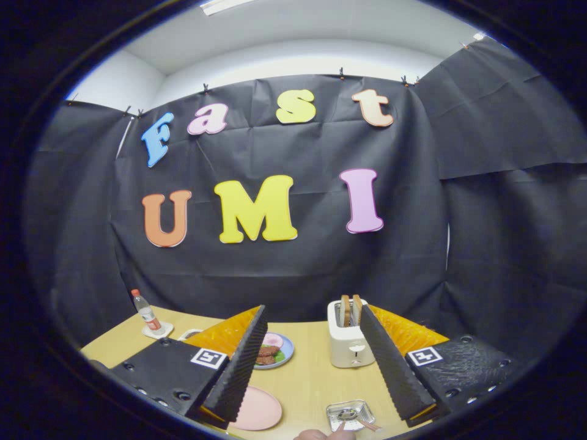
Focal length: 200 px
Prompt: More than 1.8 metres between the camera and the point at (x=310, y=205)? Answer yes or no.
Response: No.

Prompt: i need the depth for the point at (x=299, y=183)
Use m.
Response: Roughly 0.851 metres from the viewpoint.

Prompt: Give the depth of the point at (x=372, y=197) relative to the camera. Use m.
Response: I'd estimate 0.812 metres.

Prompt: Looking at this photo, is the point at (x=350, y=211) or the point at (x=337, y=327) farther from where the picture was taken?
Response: The point at (x=350, y=211), it's more distant.

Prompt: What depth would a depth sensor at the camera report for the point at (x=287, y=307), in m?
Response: It's 0.785 metres away.

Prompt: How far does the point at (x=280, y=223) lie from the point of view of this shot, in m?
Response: 0.833 metres from the camera.

